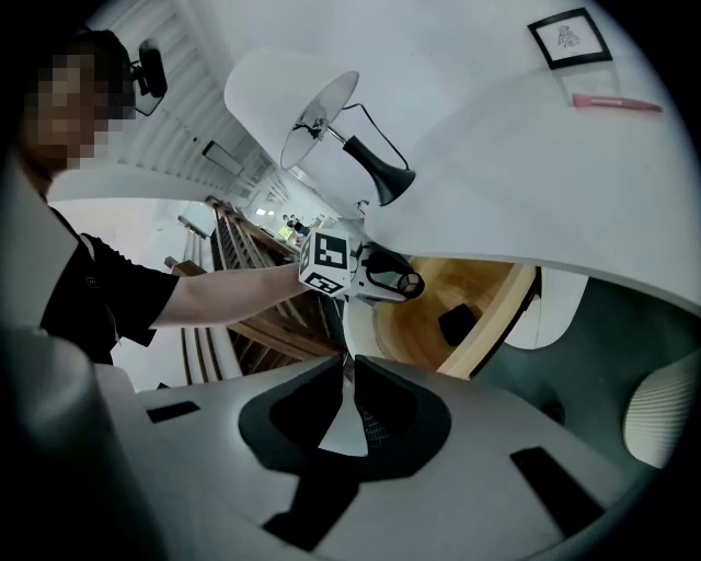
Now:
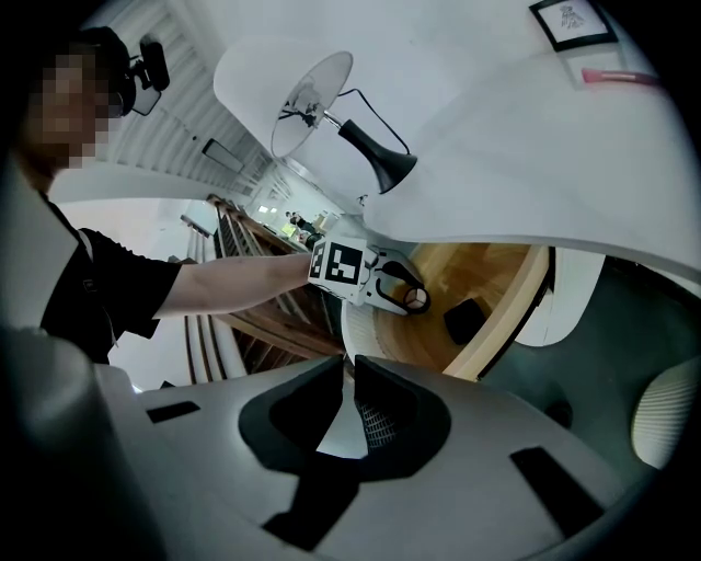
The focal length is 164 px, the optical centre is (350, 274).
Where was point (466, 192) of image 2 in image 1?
[457, 211]
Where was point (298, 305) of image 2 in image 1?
[296, 308]
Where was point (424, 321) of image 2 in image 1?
[419, 324]
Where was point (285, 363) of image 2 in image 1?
[283, 364]
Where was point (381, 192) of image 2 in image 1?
[381, 204]
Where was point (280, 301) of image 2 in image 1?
[279, 306]
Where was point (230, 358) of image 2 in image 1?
[226, 361]
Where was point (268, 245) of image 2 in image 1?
[266, 248]
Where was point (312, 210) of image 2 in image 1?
[309, 214]
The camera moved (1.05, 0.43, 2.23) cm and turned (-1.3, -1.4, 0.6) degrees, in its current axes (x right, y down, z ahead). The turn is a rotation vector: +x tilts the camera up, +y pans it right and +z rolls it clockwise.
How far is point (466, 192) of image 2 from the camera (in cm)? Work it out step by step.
Match in image 1: (457, 211)
Lens distortion: too large to triangulate
Depth ~ 12.2 cm
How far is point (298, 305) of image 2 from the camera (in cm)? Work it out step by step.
Match in image 1: (296, 308)
Lens distortion: small
Without the rotation = (296, 308) rotated by (1.3, 1.4, -0.6) degrees = (301, 304)
Shift in x = 301 - 298 = 3 px, too small to triangulate
Depth ~ 153.9 cm
